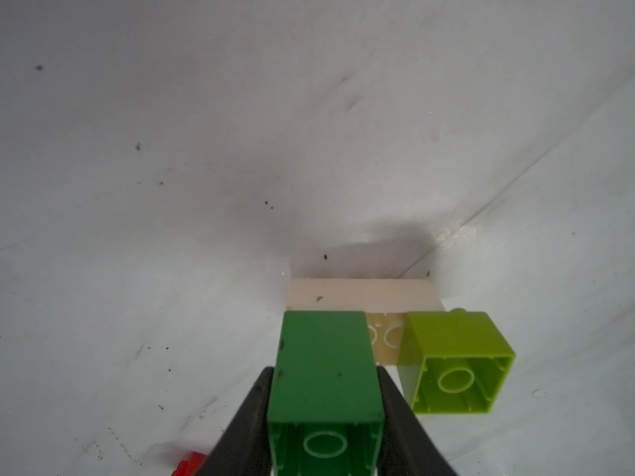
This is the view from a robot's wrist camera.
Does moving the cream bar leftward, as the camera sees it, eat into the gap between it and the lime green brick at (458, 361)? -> no
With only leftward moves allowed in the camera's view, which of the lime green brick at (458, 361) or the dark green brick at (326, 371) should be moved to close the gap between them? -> the lime green brick
